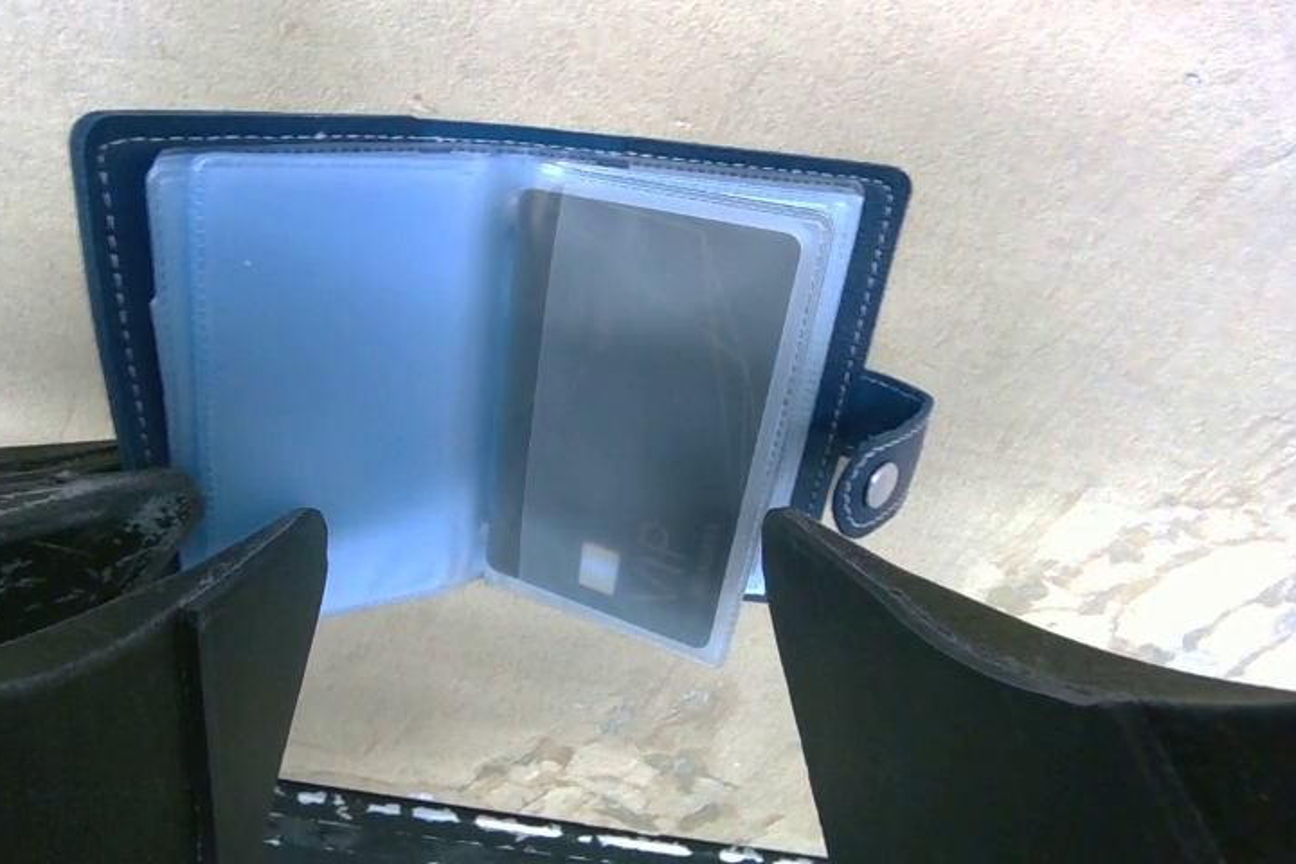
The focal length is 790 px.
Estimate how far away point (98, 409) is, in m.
0.17
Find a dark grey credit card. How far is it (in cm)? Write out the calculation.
Pixel: (650, 297)
Edges: (504, 389), (756, 443)
Size in the image = sqrt((756 - 504)**2 + (443 - 389)**2) = 258 px
Actual size ~ 5.1 cm
Depth = focal length * actual size / size in the image = 790 * 5.1 / 258 = 15.6 cm
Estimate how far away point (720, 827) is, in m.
0.24
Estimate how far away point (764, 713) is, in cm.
21.8
